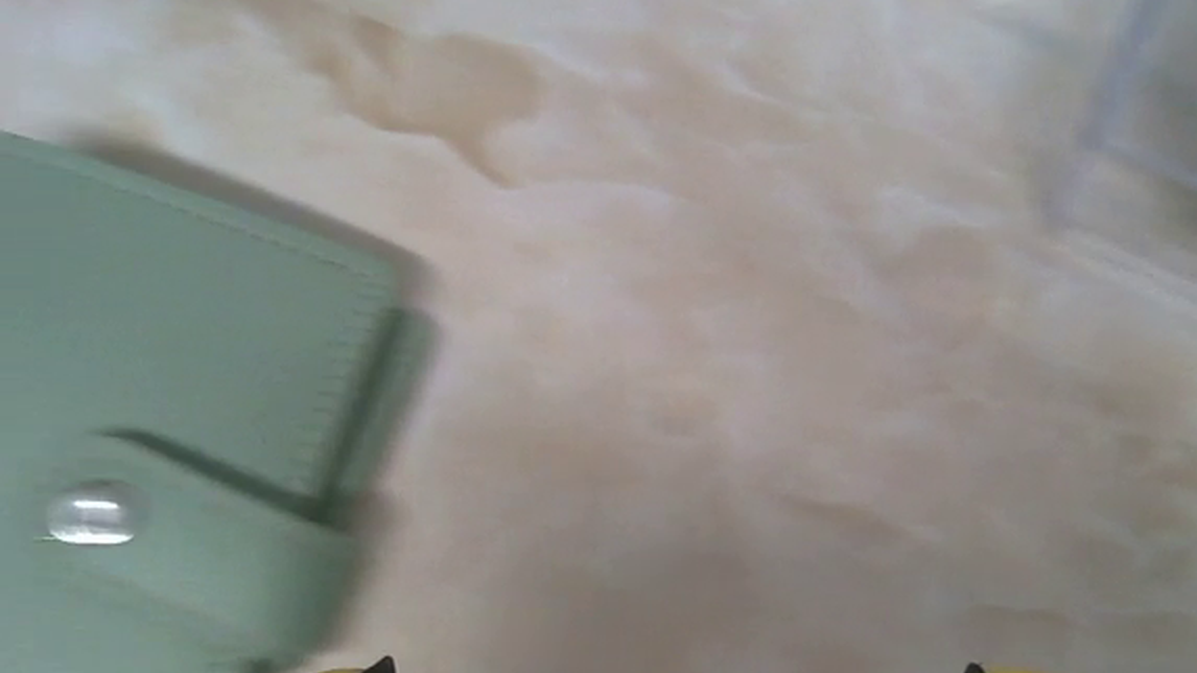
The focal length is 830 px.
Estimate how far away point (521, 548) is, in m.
0.145
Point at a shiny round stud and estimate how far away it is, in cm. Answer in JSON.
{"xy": [90, 513], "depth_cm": 13.9}
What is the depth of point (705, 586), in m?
0.147
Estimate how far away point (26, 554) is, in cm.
13.6
